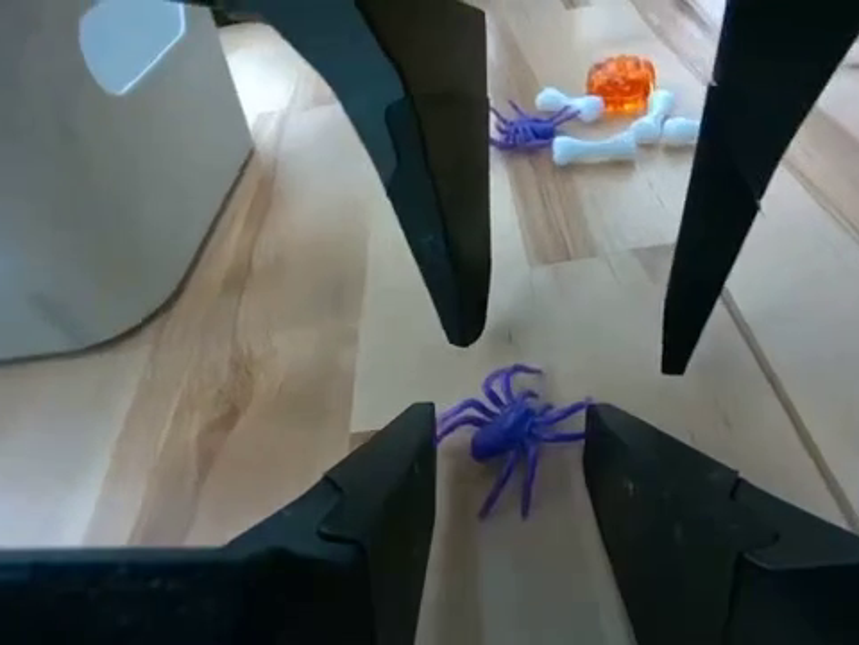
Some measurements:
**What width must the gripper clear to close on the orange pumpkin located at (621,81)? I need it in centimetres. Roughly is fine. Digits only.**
2

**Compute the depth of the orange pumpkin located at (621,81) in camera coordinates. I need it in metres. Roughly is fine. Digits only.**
0.20

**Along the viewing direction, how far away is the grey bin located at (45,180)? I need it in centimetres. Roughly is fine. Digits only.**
13

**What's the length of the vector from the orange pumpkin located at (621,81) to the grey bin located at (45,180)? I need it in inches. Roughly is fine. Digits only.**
7

